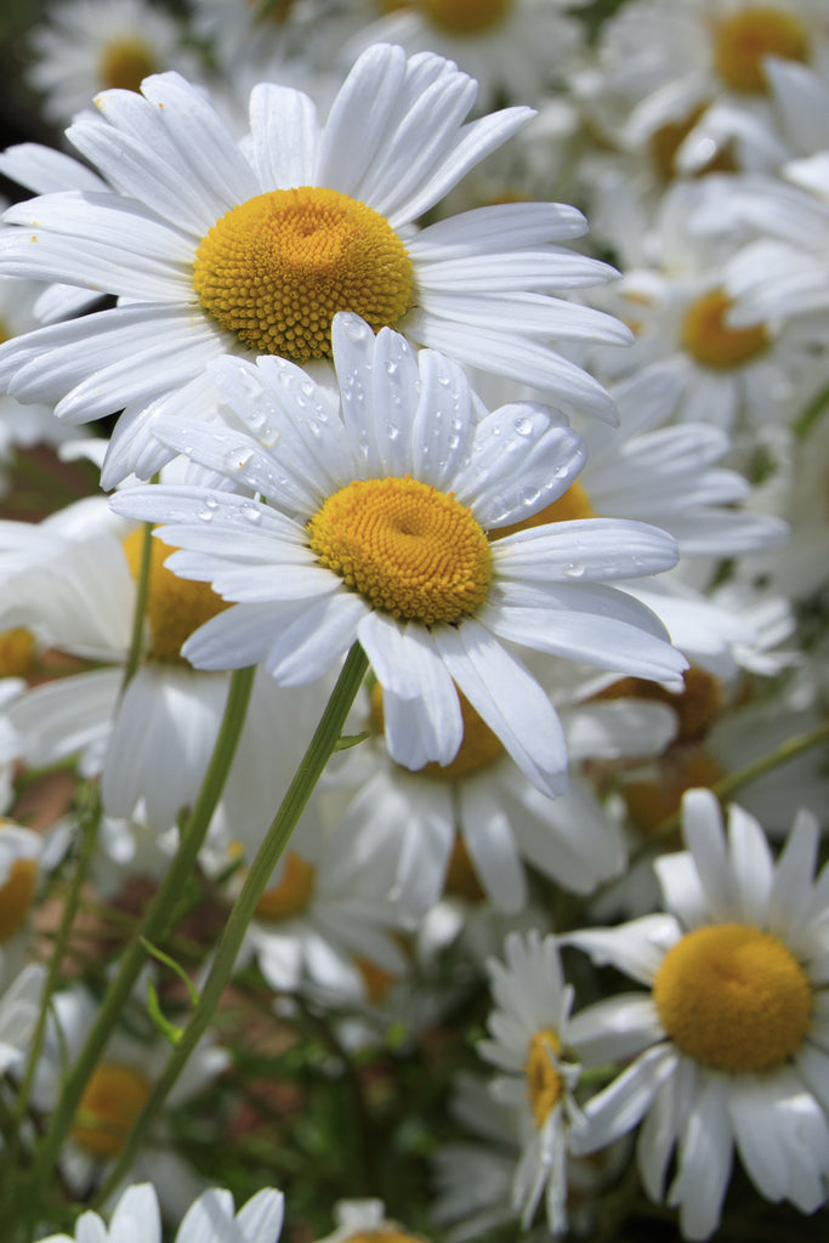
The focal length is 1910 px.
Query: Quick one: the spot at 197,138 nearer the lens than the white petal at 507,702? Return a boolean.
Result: False
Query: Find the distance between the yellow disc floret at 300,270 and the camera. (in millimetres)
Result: It's about 226 mm away.
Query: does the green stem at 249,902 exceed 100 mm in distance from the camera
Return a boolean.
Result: True
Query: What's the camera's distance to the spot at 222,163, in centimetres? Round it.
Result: I'd estimate 24 cm.
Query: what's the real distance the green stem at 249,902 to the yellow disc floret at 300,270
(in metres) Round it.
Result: Around 0.07 m, point to point.
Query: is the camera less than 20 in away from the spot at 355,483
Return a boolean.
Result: True
